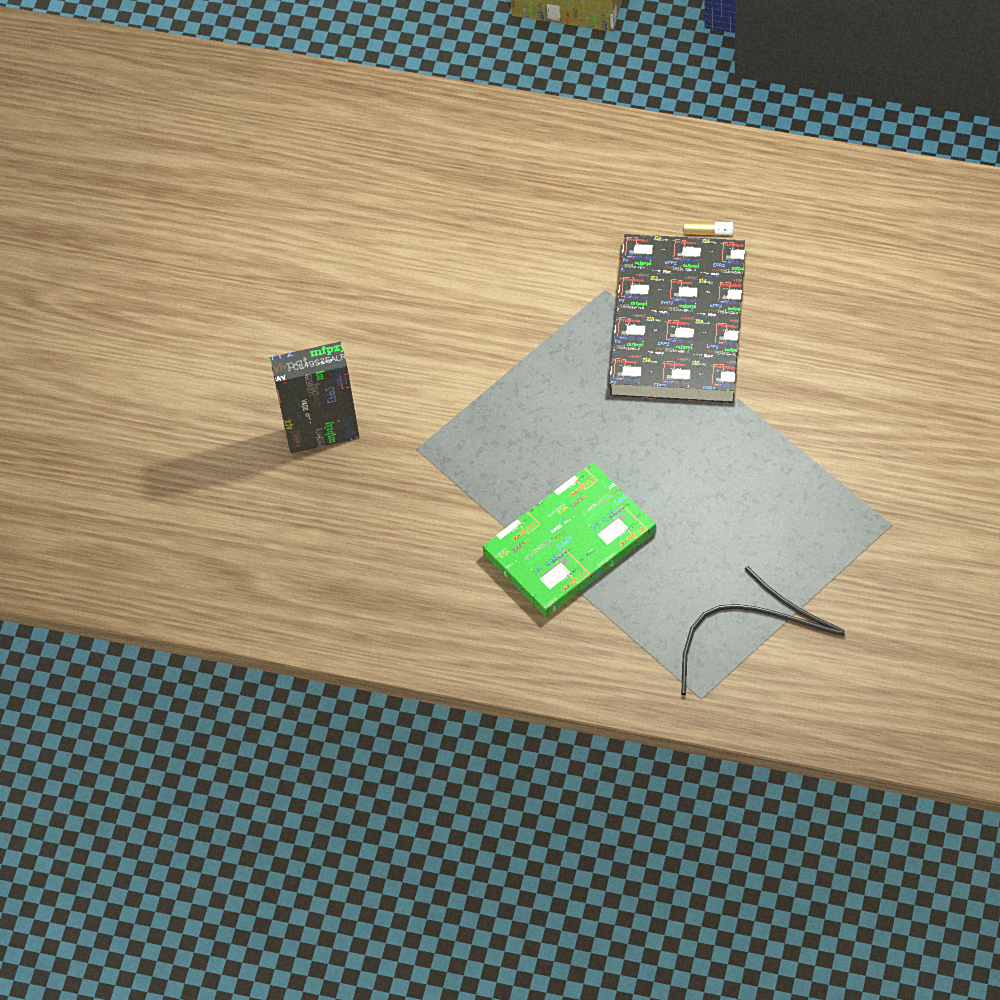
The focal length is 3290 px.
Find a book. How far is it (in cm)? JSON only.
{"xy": [678, 318], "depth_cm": 433.8}
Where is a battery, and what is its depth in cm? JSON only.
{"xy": [708, 228], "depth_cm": 442.5}
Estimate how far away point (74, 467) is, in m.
4.309
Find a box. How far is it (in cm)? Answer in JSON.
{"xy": [569, 539], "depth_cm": 419.0}
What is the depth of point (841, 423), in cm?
428.1
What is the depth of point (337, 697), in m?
5.069
